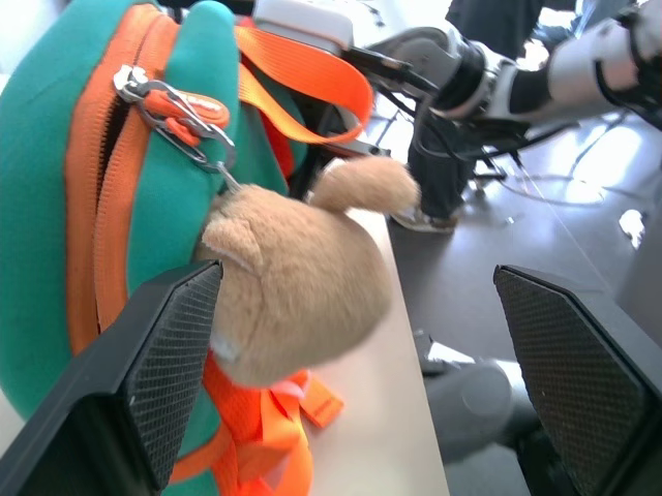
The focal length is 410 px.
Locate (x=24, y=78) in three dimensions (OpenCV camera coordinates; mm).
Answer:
(-79, -44, 103)

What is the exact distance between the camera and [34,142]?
0.097 m

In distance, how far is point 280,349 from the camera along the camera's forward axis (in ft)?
0.385

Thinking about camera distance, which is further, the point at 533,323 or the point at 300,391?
the point at 300,391

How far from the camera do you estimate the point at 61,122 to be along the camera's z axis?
0.099 m

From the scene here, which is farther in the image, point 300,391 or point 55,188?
point 300,391

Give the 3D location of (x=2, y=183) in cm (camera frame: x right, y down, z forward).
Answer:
(-7.8, -1.6, 9.5)

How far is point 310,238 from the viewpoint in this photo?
0.123 metres

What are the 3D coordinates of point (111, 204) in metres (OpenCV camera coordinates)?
(-0.053, -0.011, 0.098)

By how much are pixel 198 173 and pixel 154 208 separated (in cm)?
1.6

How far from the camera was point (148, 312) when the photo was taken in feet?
0.228

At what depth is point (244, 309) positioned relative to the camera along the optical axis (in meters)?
0.110

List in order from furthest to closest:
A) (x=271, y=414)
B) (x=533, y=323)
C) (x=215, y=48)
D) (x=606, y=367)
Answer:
(x=271, y=414)
(x=215, y=48)
(x=533, y=323)
(x=606, y=367)

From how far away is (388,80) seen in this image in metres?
0.203

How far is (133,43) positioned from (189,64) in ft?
0.055

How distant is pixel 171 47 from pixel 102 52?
0.021 meters

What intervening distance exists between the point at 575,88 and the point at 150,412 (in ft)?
1.153

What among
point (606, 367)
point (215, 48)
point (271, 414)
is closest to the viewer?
point (606, 367)

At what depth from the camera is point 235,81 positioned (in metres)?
0.129

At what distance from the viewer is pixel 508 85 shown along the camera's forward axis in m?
0.328

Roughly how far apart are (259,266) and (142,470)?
0.187 feet
